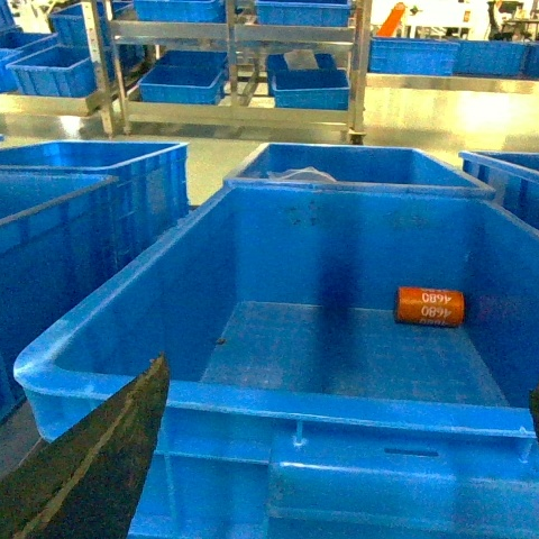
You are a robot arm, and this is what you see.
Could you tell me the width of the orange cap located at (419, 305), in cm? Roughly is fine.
Something like 4 cm.

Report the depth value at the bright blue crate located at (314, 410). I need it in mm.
That's 165 mm.

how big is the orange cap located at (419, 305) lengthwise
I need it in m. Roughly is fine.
It's about 0.08 m long.

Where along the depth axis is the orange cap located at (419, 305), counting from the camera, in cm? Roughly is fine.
Approximately 54 cm.

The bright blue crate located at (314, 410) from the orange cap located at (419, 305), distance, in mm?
It comes to 404 mm.

